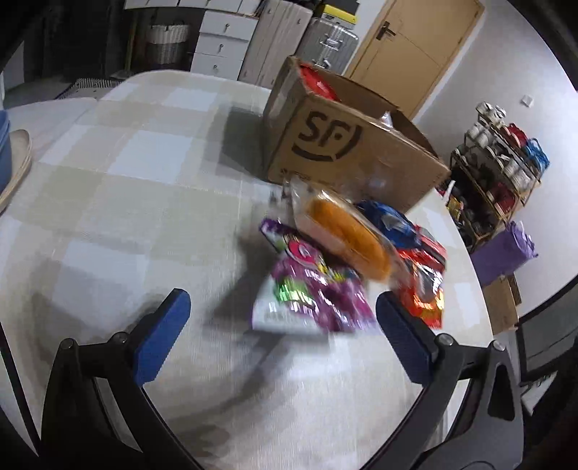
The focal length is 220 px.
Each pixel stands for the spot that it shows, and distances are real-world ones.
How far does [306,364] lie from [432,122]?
349.4 centimetres

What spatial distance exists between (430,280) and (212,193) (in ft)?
0.860

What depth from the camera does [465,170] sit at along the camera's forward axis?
152.9 centimetres

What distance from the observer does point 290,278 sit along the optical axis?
13.8cm

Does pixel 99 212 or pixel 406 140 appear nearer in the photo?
pixel 99 212

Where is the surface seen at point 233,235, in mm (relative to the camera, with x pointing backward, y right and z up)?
(-197, -46, -6)

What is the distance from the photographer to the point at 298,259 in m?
0.151

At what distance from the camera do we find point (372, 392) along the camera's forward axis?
0.143 metres

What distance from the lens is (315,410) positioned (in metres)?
0.124

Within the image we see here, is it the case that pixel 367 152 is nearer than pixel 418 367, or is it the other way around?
pixel 418 367

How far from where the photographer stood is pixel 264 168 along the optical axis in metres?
0.252

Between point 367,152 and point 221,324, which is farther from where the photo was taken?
point 367,152

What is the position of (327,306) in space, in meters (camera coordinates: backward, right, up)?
(-0.134, 0.028, -0.050)

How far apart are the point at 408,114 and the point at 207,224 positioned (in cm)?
357.4

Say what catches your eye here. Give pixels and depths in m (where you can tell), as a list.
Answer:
- orange-red flat cookie packet [423,289]: 0.200 m
- blue snack packet [390,217]: 0.234 m
- clear plastic-wrapped golden bread roll [347,239]
- black SF logo [343,145]: 0.220 m
- beige-and-white checked tablecloth [145,181]: 0.194 m
- crinkly purple foil snack bag [311,289]: 0.138 m

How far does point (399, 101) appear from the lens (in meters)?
2.473

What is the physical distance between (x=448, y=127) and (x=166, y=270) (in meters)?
3.281

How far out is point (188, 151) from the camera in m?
0.242
